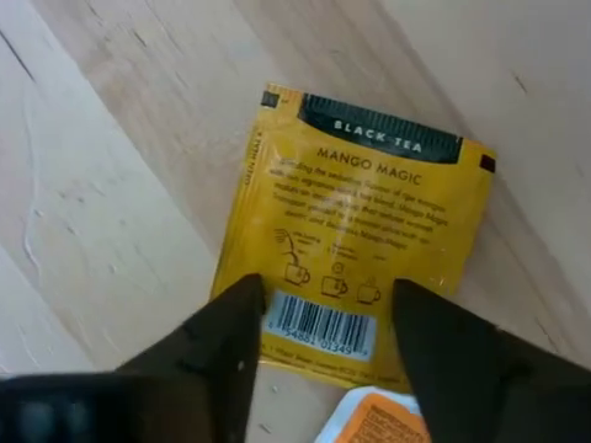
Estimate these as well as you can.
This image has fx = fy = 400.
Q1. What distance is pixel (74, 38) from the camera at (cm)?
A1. 9.9 centimeters

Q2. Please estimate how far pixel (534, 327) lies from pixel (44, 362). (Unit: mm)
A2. 135 millimeters

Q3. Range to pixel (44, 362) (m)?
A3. 0.106 meters

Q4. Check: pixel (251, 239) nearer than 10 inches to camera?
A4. yes

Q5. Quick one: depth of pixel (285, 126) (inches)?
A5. 3.8 inches

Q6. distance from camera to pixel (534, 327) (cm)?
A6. 11.0 centimeters

